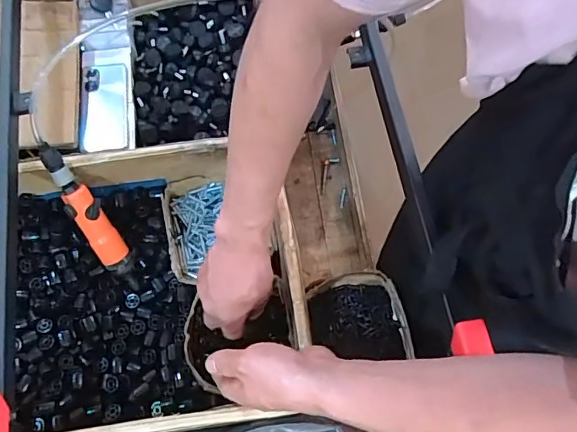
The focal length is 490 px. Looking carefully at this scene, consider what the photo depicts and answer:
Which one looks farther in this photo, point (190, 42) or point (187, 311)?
point (190, 42)

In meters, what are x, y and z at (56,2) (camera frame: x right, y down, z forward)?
(-0.381, -0.350, 0.774)

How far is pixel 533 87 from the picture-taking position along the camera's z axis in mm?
320

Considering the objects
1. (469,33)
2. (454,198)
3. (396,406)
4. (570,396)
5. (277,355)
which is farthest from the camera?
(454,198)

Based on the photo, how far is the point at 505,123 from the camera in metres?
0.368

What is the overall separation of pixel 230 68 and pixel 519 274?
54.5 cm

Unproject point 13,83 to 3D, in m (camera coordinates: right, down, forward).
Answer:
(-0.357, -0.172, 0.604)

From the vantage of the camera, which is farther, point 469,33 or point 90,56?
point 90,56

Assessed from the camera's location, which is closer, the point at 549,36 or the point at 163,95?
the point at 549,36

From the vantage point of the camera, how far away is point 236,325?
1.882ft

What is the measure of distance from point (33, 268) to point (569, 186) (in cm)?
63.5

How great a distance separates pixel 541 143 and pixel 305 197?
533 mm

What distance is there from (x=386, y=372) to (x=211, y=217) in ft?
1.278

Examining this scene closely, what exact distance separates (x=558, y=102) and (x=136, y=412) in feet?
1.884

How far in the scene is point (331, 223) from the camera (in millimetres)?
836

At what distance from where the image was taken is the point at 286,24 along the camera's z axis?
1.369 ft

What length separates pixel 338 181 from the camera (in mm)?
874

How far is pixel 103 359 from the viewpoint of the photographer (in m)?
0.649

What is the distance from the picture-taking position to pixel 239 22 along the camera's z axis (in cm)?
82.6

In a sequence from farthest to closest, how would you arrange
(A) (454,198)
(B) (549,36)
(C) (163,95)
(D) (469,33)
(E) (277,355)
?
1. (C) (163,95)
2. (A) (454,198)
3. (E) (277,355)
4. (D) (469,33)
5. (B) (549,36)

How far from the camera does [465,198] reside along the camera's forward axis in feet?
1.653

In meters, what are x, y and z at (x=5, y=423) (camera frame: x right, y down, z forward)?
(-0.272, 0.199, 0.438)

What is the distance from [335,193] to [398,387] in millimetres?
488
